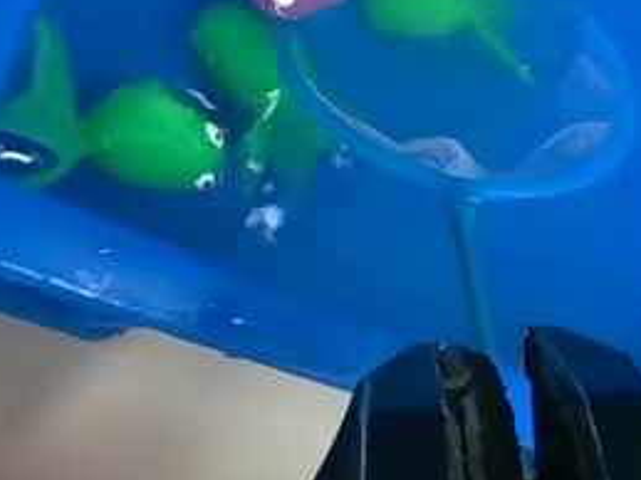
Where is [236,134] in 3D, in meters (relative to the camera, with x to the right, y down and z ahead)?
(-0.015, -0.020, 0.185)

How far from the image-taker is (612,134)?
8.63 inches

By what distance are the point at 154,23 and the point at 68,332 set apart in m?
0.059

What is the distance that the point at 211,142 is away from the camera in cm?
17.7

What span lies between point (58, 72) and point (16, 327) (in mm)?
48

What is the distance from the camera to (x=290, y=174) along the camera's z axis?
0.619ft

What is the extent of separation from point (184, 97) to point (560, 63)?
87 millimetres

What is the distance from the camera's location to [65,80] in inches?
6.71

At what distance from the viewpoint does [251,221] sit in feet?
0.611

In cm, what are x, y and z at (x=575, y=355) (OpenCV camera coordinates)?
(2.2, 1.0, 8.1)

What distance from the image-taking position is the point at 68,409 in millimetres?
185

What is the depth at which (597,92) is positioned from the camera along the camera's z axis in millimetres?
219

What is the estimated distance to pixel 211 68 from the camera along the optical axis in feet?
0.608

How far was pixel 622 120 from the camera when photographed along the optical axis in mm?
221

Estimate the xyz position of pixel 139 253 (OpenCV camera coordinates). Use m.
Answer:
(-0.023, 0.002, 0.132)
